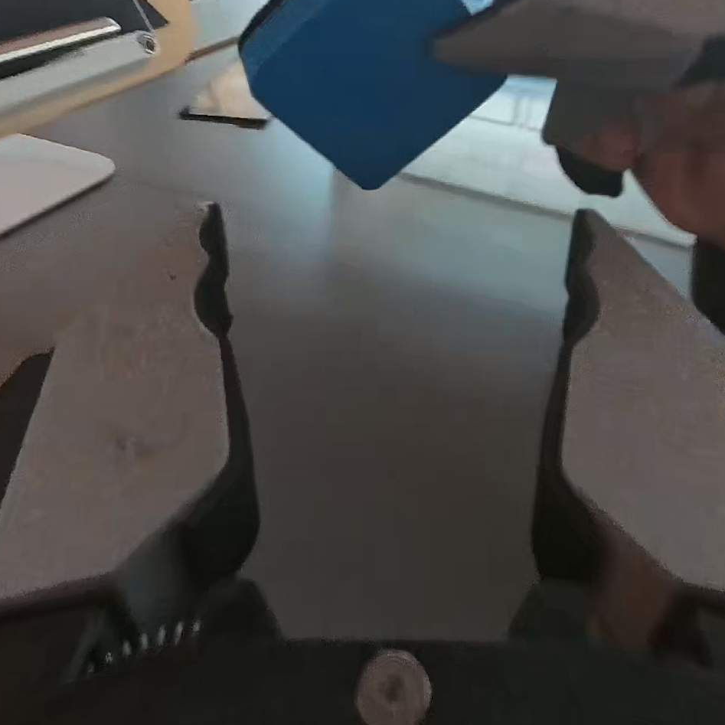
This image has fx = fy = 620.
The surface at 434,526 and the surface at 109,471 sit about 155 mm from each other.
The surface at 288,155 is farther from the camera than the surface at 503,560 by 215 mm.
The surface at 503,560 and the surface at 28,585 are 166 mm apart.
From the look of it, the surface at 530,217 is 364 mm from the camera.
The surface at 434,526 has a depth from the camera of 217 mm.
The camera is separated from the surface at 109,471 by 78 mm.
Along the camera's viewing axis, the surface at 28,585 is 68 mm out.
